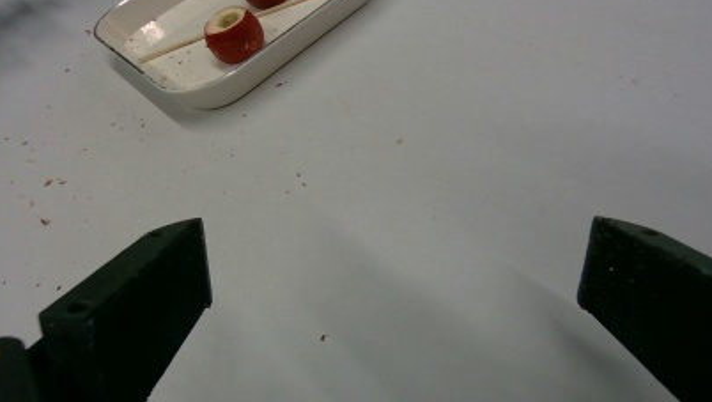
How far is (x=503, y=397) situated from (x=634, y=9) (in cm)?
18.3

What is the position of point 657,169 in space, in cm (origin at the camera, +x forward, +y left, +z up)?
(12.9, -10.2, 1.1)

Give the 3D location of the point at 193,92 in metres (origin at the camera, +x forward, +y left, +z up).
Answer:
(0.185, 0.078, 0.052)

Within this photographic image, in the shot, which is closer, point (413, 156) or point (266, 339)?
point (266, 339)

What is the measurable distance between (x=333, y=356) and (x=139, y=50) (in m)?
0.24

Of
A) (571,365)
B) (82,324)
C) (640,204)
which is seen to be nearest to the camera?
(82,324)

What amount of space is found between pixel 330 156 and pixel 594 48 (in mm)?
125

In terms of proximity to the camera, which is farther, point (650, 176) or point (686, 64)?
point (686, 64)

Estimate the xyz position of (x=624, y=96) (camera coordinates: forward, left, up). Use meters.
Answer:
(0.149, -0.105, 0.041)

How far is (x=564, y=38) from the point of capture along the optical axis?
0.18m

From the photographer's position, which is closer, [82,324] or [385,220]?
[82,324]

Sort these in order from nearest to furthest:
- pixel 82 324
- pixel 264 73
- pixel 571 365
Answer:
1. pixel 82 324
2. pixel 571 365
3. pixel 264 73

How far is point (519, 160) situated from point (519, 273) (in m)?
0.05

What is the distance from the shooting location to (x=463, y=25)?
0.20m

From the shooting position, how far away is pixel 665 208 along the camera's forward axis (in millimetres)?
121

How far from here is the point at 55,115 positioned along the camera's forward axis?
0.763 feet

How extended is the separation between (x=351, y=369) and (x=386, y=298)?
0.078 feet

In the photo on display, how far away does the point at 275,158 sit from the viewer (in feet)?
0.56

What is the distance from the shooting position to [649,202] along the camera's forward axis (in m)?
0.12

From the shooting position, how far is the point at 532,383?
0.332 feet

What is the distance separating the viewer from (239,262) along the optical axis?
0.14 metres

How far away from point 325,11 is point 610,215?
165 millimetres

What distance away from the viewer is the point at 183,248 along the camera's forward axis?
8.1cm
